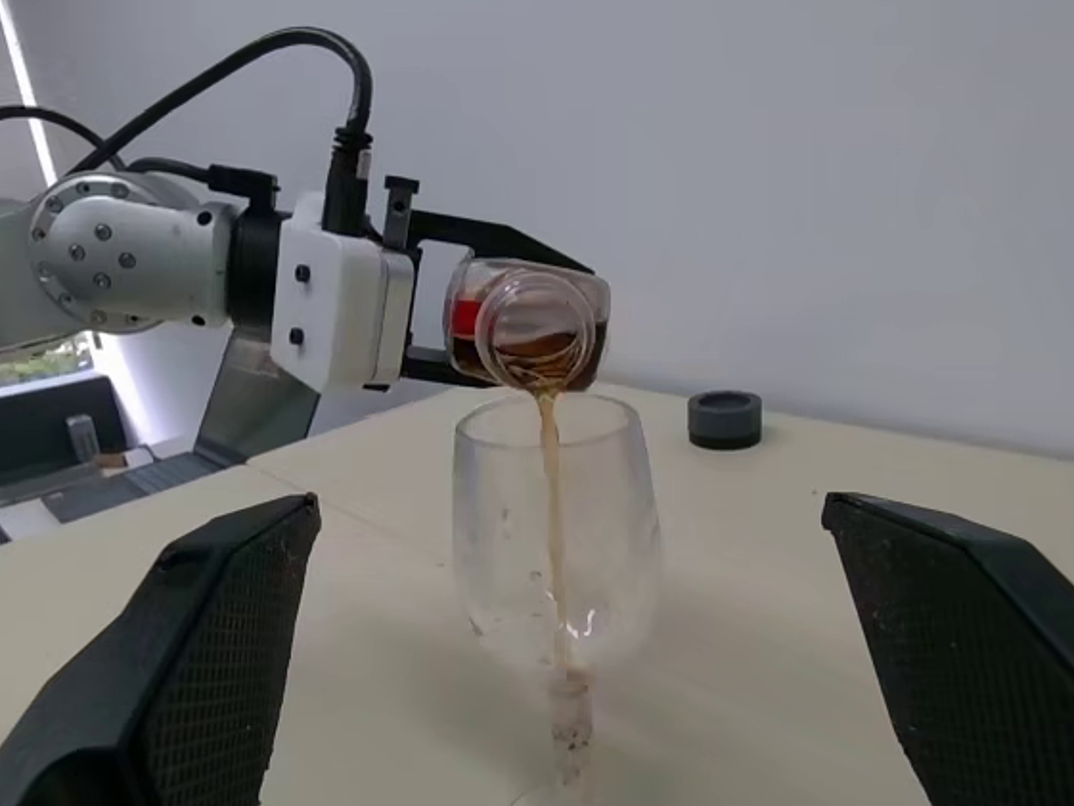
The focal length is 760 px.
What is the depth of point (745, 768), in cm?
31.1
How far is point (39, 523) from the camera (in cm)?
92.2
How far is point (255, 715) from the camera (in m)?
0.076
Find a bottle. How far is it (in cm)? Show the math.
Position in the image: (525, 322)
Endpoints: (444, 310), (604, 341)
Apparent size = sqrt((604 - 444)^2 + (341 - 310)^2) = 163 px
Actual size: about 5.2 cm
Depth = focal length * actual size / apparent size = 760 * 5.2 / 163 = 24.2 cm
